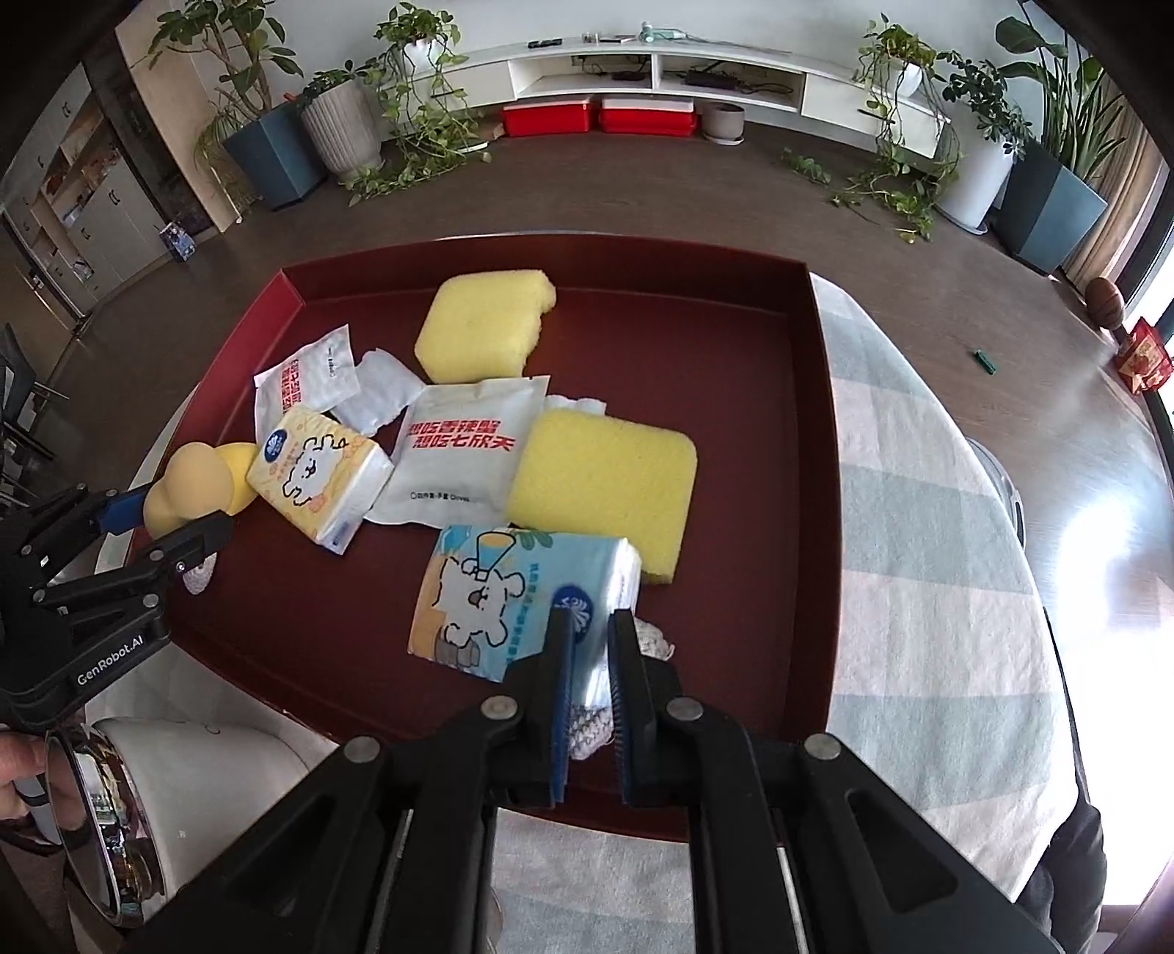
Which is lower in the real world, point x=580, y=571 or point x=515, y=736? point x=580, y=571
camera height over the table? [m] ~0.174m
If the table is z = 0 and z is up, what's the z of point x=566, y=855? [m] ~0.000m
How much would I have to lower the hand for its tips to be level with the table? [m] ~0.041m
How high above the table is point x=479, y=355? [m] ~0.022m
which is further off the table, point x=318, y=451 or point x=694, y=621 point x=318, y=451
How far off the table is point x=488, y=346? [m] ~0.024m
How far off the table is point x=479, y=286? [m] ~0.028m
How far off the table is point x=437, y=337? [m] ~0.026m
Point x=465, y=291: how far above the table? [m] ~0.028m
